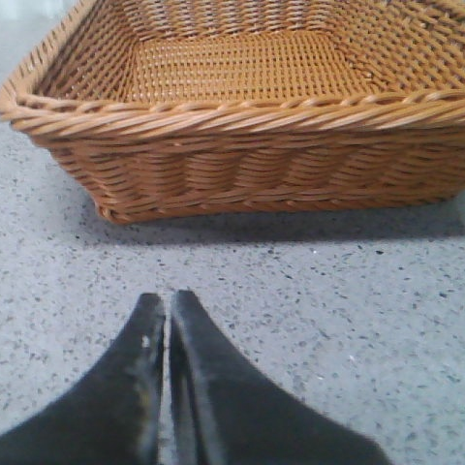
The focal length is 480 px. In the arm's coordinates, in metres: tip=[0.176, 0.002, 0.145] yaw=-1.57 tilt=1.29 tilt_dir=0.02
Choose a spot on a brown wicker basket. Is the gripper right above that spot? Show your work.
Brown wicker basket: at (181, 107)
Going straight down, the gripper lands at: (164, 445)
Error right in the image ≈ 0.007 m
Error up in the image ≈ 0.092 m
Image right, in the arm's axes = (cos(yaw), sin(yaw)) = (cos(-1.57), sin(-1.57)) = (0.001, -1.000)
Image up, in the arm's axes = (-sin(yaw), cos(yaw)) = (1.000, 0.001)
Move = error right × image right + error up × image up = 0.007 × (0.001, -1.000) + 0.092 × (1.000, 0.001) = (0.092, -0.007) m
Goal = tip + move = (0.176, 0.002) + (0.092, -0.007) = (0.268, -0.005) m
Length of the move = √(0.092² + (-0.007)²) = 0.092 m
Lined up (within 0.02 m)? 0.092 ≥ 0.02, so no
